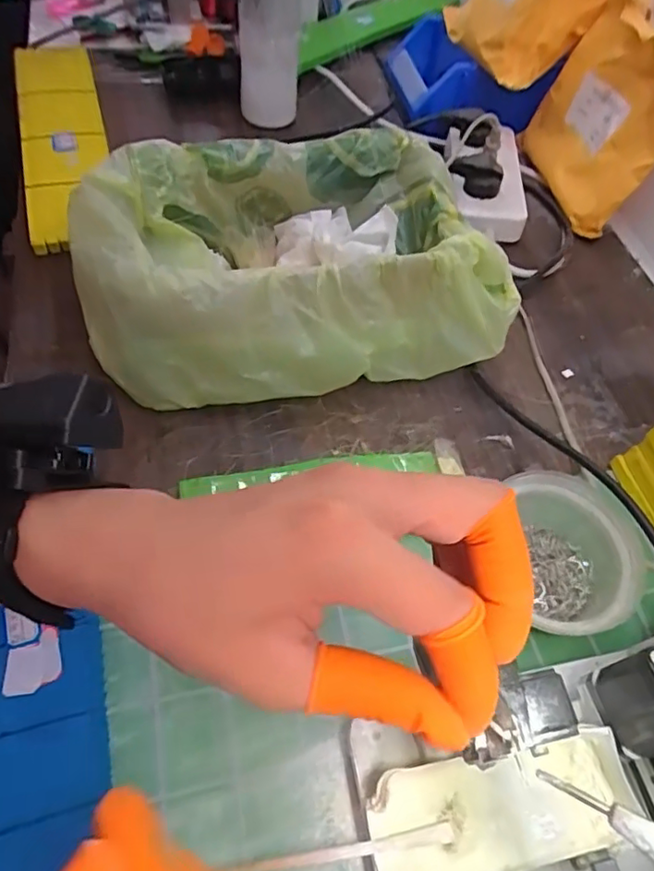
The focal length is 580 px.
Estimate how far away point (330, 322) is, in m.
0.38
